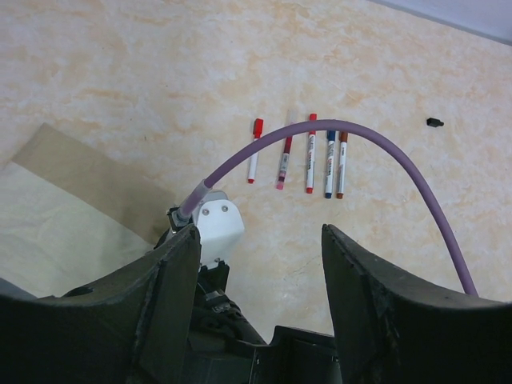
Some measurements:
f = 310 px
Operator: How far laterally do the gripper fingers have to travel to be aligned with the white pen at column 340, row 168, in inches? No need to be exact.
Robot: right 5 in
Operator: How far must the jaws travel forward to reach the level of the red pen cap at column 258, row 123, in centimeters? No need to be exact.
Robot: 32 cm
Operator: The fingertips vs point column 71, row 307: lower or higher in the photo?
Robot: higher
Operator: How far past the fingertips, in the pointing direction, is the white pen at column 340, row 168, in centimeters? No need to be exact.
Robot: 29 cm
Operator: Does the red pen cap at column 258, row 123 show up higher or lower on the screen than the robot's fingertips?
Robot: higher
